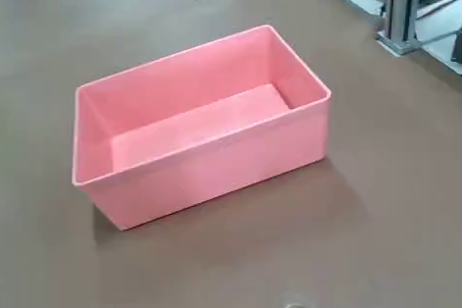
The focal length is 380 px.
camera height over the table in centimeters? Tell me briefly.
The camera is 36.8 cm above the table.
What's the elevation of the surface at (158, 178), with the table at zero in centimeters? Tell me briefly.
Measured up from the table, the surface at (158, 178) is at 7.4 cm.
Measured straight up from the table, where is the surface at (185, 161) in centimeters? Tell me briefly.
Relative to the table, the height of the surface at (185, 161) is 8.6 cm.
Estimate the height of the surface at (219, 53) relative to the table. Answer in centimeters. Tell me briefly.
The surface at (219, 53) is 8.5 cm above the table.
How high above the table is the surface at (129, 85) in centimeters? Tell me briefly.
Measured up from the table, the surface at (129, 85) is at 8.2 cm.
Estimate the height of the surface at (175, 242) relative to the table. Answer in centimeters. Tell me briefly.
Relative to the table, the height of the surface at (175, 242) is 0.0 cm.
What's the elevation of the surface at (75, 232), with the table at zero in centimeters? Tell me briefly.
Relative to the table, the height of the surface at (75, 232) is 0.0 cm.
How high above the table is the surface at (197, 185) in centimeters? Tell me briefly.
Relative to the table, the height of the surface at (197, 185) is 3.9 cm.
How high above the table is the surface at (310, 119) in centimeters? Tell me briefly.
The surface at (310, 119) is 8.2 cm above the table.
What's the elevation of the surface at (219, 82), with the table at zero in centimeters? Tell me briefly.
The surface at (219, 82) is 3.6 cm above the table.
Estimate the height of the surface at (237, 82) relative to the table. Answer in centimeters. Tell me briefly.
The surface at (237, 82) is 2.6 cm above the table.
